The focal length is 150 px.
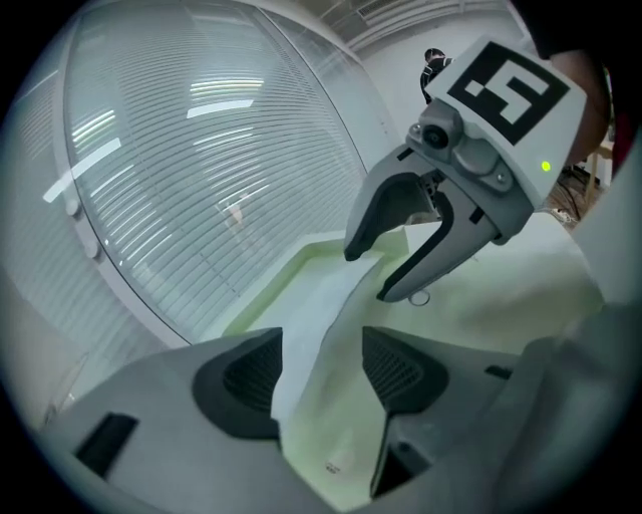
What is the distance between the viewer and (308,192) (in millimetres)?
470

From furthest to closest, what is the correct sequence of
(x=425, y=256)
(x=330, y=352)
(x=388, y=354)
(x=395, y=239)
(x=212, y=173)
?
(x=212, y=173)
(x=395, y=239)
(x=330, y=352)
(x=425, y=256)
(x=388, y=354)

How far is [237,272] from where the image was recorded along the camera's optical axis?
0.322 metres

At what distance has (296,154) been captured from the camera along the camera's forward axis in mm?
430

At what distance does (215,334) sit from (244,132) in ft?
1.536

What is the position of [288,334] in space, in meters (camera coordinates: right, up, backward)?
(-0.049, -0.111, -0.198)

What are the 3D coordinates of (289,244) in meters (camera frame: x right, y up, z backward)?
(-0.095, 0.036, -0.423)

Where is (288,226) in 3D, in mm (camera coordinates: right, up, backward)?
(-98, 87, -419)

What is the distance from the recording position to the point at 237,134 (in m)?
0.295

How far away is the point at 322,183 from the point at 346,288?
1.429 feet

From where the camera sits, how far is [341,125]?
1.915 feet

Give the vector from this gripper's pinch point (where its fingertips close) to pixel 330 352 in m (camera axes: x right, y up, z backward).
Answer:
(0.001, -0.054, -0.043)

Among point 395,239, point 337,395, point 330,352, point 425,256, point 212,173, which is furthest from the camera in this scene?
point 212,173

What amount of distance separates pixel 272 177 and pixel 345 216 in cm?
32.9

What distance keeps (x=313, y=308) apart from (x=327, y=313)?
1.04 inches

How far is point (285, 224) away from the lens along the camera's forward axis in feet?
1.352

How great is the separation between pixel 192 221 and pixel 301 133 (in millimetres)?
450

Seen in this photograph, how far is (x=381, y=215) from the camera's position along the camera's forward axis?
0.132 m

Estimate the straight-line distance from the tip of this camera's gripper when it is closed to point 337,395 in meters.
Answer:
0.077

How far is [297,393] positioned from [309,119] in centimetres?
74.7

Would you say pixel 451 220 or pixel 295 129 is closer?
pixel 451 220

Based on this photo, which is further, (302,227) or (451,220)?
(302,227)

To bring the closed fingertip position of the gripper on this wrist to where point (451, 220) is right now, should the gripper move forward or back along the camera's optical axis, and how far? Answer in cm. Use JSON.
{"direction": "back", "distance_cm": 3.0}

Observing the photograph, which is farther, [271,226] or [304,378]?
[271,226]

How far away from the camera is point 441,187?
8.2 cm

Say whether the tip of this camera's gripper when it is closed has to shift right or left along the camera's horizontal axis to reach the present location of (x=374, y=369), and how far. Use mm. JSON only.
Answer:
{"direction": "right", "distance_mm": 22}

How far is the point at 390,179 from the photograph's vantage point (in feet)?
0.359
